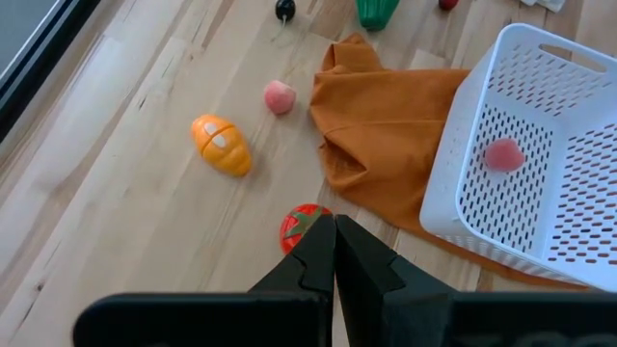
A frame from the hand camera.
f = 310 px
If someone wants to set a spoon beside the pink produce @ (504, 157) on the same side as the gripper, which side, left or right, in the camera's view should they use? left
If a scanner read this picture from top to bottom, which of the pink produce or the red tomato @ (303, 216) would get scanned last? the red tomato
In a swap of the red tomato @ (303, 216) and the pink produce, is the red tomato @ (303, 216)'s trip across the image toward the left or right? right
Trimming the image from the top edge downward, which of the red tomato @ (303, 216) or the pink produce stays visible longer? the red tomato
